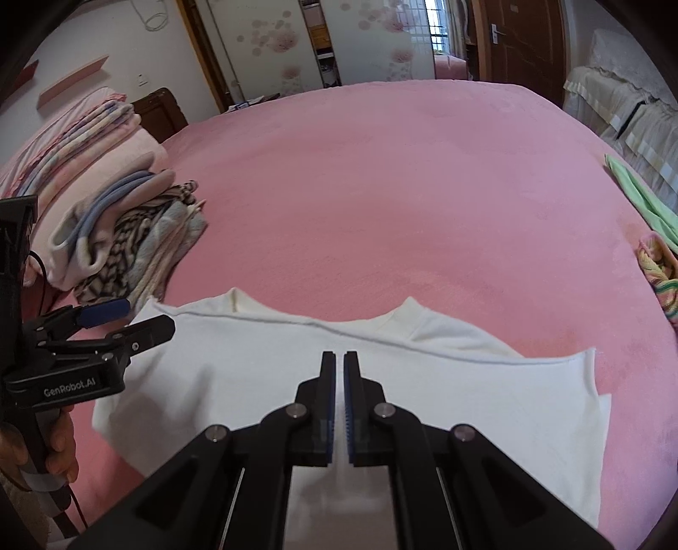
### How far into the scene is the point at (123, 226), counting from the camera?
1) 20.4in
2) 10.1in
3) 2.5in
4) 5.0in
2

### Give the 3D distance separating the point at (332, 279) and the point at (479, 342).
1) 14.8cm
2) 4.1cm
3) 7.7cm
1

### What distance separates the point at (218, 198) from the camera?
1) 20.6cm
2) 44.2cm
2

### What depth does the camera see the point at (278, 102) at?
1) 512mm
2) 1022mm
2

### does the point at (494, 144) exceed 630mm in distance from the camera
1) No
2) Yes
1

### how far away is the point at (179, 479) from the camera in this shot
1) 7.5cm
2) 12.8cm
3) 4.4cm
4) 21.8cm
3

